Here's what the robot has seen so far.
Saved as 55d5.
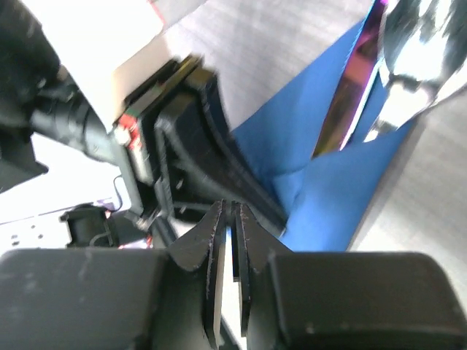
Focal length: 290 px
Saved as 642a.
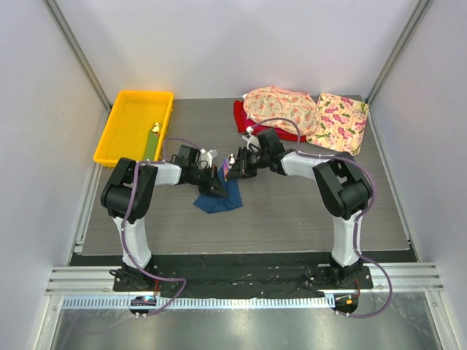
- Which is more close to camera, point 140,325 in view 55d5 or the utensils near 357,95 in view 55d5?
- point 140,325 in view 55d5
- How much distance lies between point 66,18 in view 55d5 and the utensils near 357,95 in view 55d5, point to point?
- about 0.137 m
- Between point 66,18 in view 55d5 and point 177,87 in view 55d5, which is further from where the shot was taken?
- point 177,87 in view 55d5
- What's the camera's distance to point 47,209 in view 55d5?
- about 0.732 m
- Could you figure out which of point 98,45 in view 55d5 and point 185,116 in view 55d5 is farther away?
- point 185,116 in view 55d5
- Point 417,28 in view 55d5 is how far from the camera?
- about 0.118 m
